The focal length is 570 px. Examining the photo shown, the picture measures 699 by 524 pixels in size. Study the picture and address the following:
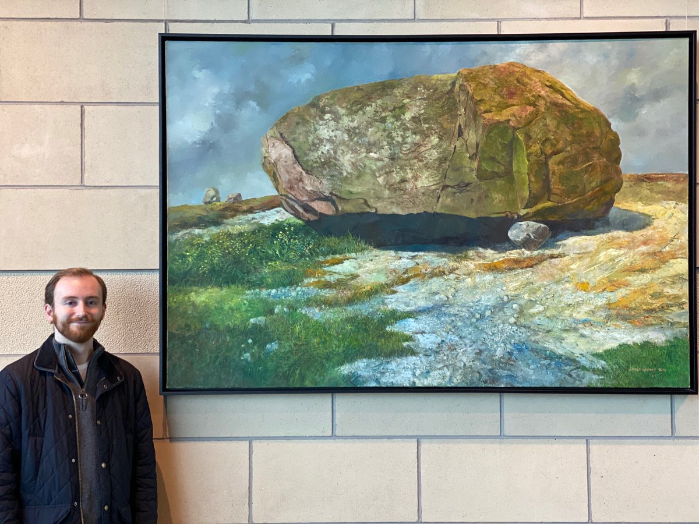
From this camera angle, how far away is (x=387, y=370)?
6.70 feet

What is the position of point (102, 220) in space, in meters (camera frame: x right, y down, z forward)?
(-0.90, -0.15, 2.08)

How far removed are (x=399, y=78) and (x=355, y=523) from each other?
1.62 m

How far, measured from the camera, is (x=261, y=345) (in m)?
2.04

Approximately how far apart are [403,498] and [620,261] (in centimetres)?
116

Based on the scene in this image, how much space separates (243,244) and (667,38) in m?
1.72

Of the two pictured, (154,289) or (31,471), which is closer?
(31,471)

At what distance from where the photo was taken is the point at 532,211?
2070 mm

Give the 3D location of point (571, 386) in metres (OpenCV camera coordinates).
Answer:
(0.79, 0.44, 2.03)

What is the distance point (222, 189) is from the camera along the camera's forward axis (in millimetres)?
2074

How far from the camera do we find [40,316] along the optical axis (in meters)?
2.06

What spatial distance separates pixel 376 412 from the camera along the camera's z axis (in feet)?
6.77

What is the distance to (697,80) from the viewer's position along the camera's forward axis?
211cm

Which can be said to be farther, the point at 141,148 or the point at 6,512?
the point at 141,148

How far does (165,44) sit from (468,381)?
1636mm

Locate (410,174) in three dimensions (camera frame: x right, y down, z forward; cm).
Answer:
(22, -32, 208)

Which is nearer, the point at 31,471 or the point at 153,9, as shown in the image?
the point at 31,471

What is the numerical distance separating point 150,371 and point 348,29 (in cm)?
145

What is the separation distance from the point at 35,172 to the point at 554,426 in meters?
2.10

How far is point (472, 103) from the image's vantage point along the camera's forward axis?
208 cm

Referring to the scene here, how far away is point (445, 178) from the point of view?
2080 millimetres
